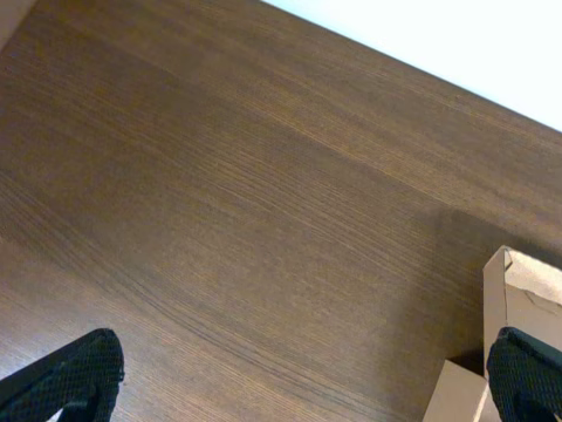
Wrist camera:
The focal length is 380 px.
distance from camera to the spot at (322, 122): 47.9 cm
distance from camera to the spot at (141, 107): 50.5 cm
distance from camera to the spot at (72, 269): 46.9 cm
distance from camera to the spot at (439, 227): 44.0 cm
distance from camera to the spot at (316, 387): 41.7 cm
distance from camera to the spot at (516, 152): 44.9 cm
